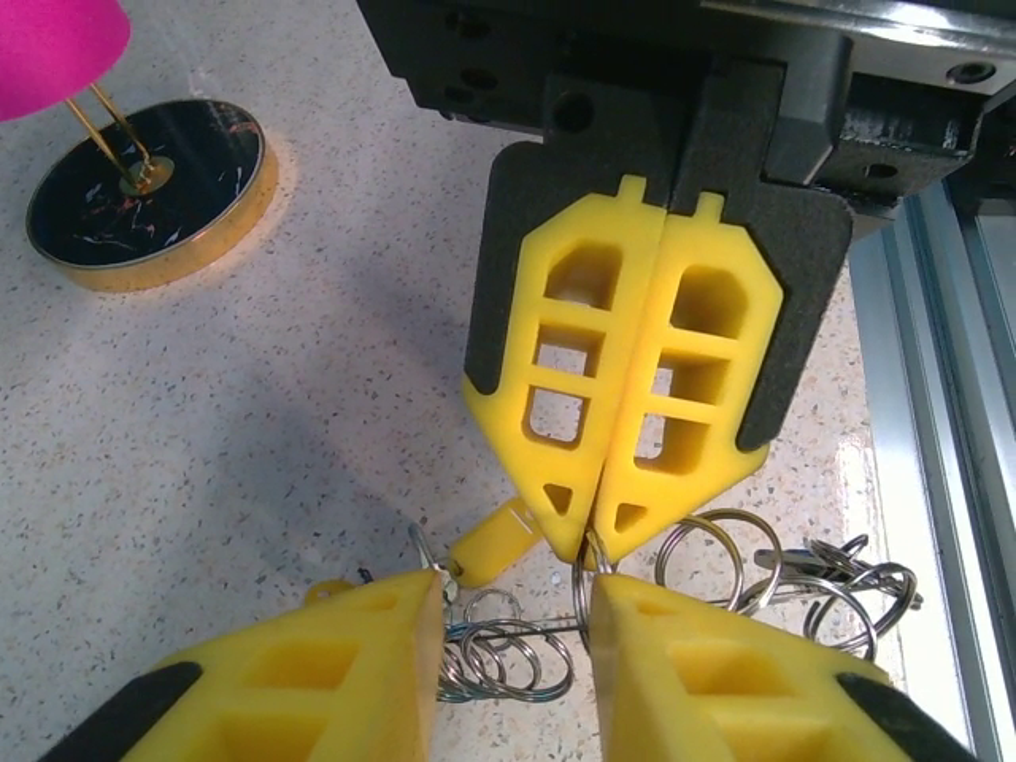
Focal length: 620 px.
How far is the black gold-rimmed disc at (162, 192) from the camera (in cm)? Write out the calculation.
True size ≈ 14.6 cm
Edge pixels: (47, 258), (263, 136)
Apparent size = √((263 - 47)² + (258 - 136)²) = 248 px
Depth = focal length · true size / apparent size = 620 · 14.6 / 248 = 36.5 cm
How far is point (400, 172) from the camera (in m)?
0.39
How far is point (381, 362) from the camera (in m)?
0.32
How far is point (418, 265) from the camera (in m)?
0.35
